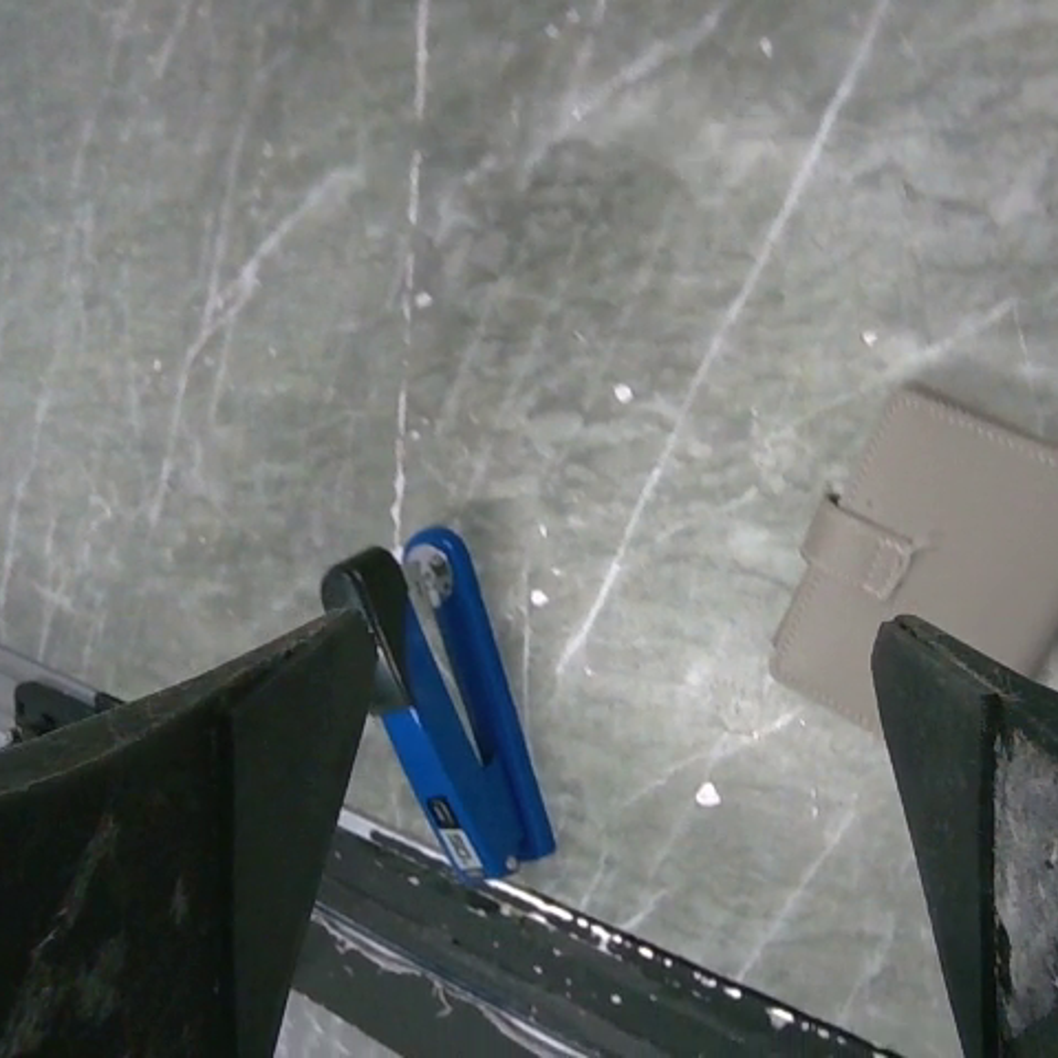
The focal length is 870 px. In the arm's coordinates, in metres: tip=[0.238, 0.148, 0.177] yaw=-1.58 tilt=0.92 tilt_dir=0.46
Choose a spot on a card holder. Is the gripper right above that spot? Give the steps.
Card holder: at (970, 527)
Where the gripper would land: (876, 540)
Gap right in the picture ≈ 0.027 m
Gap up in the picture ≈ 0.006 m
Picture right, in the arm's axes = (cos(yaw), sin(yaw)) = (cos(-1.58), sin(-1.58)) = (-0.009, -1.000)
Picture up, in the arm's axes = (-sin(yaw), cos(yaw)) = (1.000, -0.009)
Move = gap right · picture right + gap up · picture up = 0.027 · (-0.009, -1.000) + 0.006 · (1.000, -0.009) = (0.006, -0.027) m
Goal = tip + move = (0.238, 0.148) + (0.006, -0.027) = (0.244, 0.121) m
Distance to move = √(0.006² + (-0.027)²) = 0.028 m
Lined up (within 0.02 m)? 0.028 ≥ 0.02, so no
